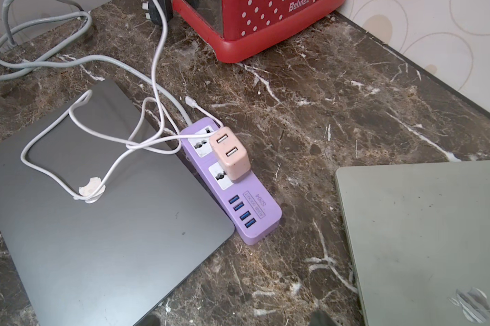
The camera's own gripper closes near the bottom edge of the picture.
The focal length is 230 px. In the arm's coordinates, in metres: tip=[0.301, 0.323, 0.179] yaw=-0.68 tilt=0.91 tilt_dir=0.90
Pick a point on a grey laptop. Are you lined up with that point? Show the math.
Grey laptop: pixel (91, 245)
Spot straight below the gripper: (236, 317)
Offset right in the picture: about -0.165 m
Offset up in the picture: about 0.066 m
Picture right, in the arm's axes = (cos(yaw), sin(yaw)) = (cos(-0.68), sin(-0.68)) = (0.778, -0.629)
Picture up, in the arm's axes = (-sin(yaw), cos(yaw)) = (0.629, 0.778)
Move = offset right * picture right + offset up * picture up = -0.165 * (0.778, -0.629) + 0.066 * (0.629, 0.778) = (-0.087, 0.155) m
Goal = tip + move = (0.301, 0.323) + (-0.087, 0.155) = (0.214, 0.478) m
Distance to move = sqrt((-0.087)^2 + 0.155^2) = 0.178 m
Lined up (within 0.02 m)? 0.178 >= 0.02, so no
